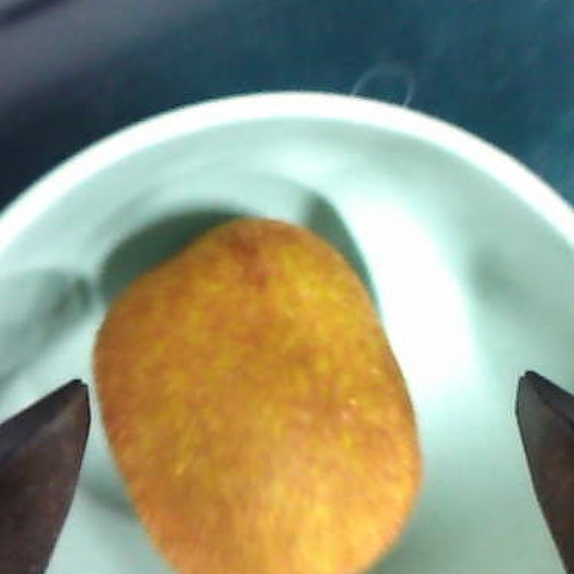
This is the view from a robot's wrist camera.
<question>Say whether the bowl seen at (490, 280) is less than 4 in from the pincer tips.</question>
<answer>Yes.</answer>
